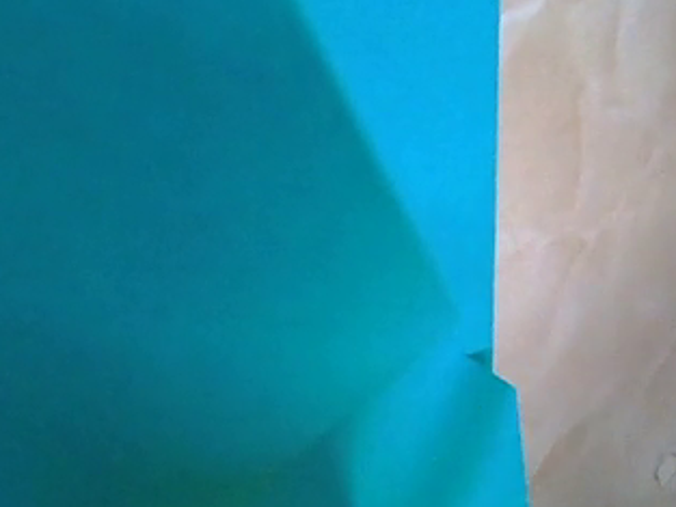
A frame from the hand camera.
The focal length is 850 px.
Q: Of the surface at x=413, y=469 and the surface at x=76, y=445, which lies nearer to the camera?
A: The surface at x=76, y=445
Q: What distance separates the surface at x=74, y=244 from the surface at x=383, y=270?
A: 33 mm
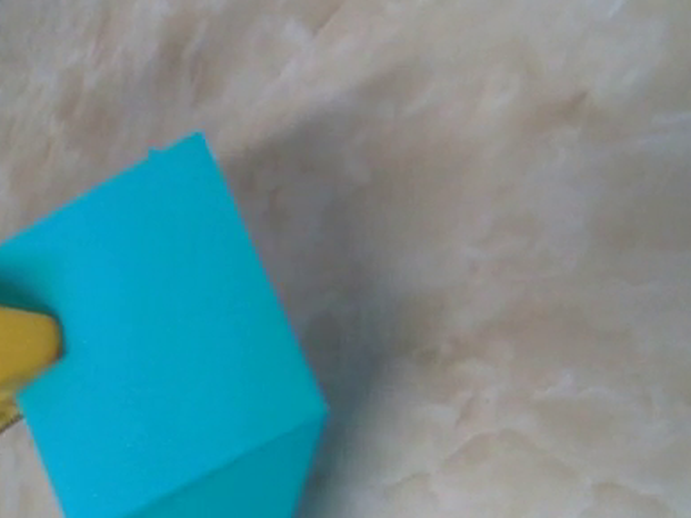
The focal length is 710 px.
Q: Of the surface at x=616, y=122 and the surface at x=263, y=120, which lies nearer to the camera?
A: The surface at x=616, y=122
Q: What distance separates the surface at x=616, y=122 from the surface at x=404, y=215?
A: 77 mm
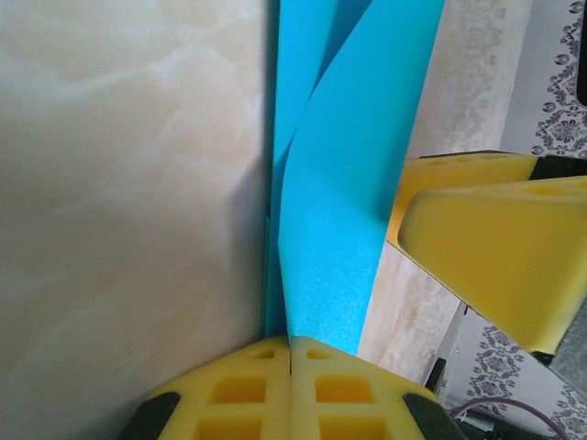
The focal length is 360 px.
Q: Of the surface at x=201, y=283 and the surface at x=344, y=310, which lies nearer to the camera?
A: The surface at x=201, y=283
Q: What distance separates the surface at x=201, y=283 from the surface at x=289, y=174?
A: 30 mm
